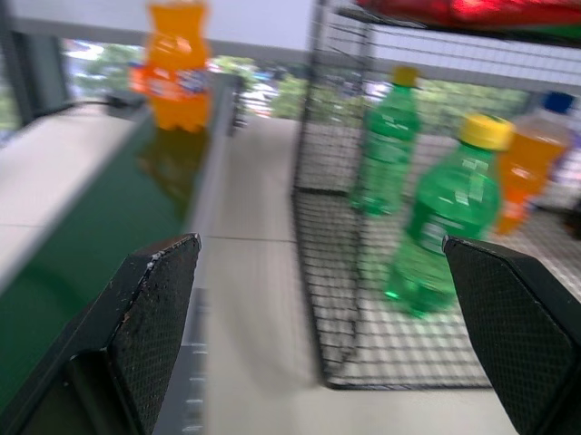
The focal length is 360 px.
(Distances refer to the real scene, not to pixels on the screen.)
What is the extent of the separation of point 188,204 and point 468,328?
0.702 ft

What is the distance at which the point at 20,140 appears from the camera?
1.550ft

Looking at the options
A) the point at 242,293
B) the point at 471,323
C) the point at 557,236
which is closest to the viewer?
the point at 471,323

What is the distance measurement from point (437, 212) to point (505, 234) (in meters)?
0.22

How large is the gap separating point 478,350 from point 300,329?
0.594 feet

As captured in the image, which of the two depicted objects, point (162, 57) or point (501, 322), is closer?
point (501, 322)

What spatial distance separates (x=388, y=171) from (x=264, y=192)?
0.14m

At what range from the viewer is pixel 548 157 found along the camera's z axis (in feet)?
1.15

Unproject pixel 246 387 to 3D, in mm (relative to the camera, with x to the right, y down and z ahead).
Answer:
(-27, 101, 213)

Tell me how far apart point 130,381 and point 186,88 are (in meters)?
0.36

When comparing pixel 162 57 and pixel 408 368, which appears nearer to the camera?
pixel 408 368

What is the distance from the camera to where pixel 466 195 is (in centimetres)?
23.4

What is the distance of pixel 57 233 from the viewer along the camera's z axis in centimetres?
20.6

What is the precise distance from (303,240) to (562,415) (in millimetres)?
295

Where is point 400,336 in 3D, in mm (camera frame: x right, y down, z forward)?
(82, 88, 265)

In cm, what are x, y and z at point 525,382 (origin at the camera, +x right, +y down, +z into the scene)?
(4.4, 3.1, 6.7)

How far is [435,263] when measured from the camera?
0.842 ft

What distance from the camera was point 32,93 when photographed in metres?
0.79

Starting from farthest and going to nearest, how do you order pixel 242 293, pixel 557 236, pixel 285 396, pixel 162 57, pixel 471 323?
pixel 557 236 > pixel 162 57 > pixel 242 293 > pixel 285 396 > pixel 471 323

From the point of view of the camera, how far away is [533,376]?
0.07 metres

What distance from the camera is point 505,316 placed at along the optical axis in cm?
7.3

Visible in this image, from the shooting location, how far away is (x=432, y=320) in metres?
0.28

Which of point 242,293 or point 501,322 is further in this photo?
point 242,293
